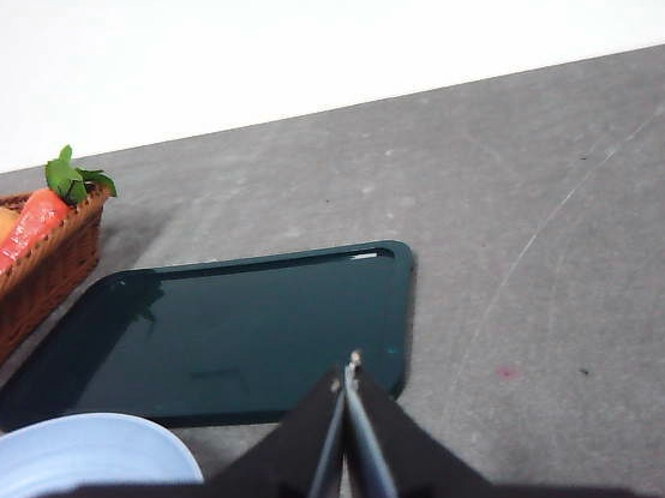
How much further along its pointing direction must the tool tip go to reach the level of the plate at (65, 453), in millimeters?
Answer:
139
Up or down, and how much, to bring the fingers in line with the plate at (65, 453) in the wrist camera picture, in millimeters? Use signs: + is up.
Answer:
-127
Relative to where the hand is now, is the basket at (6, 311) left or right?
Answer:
left
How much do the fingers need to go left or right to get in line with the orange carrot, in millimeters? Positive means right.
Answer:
-250
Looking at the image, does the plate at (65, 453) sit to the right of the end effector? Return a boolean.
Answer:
False
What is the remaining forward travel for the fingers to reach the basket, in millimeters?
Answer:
244
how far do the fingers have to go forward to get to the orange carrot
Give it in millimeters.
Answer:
335
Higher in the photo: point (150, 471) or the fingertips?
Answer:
The fingertips
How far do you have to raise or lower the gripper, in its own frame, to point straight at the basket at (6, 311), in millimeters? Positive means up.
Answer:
-91
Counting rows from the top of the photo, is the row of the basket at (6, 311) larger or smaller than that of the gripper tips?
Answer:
Smaller
